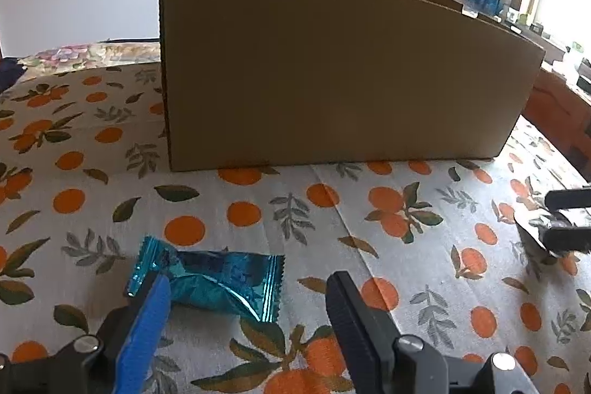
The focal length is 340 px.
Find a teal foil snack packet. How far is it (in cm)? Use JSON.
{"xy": [208, 277], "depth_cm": 13.5}
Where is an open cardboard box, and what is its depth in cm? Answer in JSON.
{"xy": [334, 71], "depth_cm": 17.2}
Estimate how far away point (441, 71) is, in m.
0.18
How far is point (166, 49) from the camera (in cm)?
14.8
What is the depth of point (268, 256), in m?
0.15
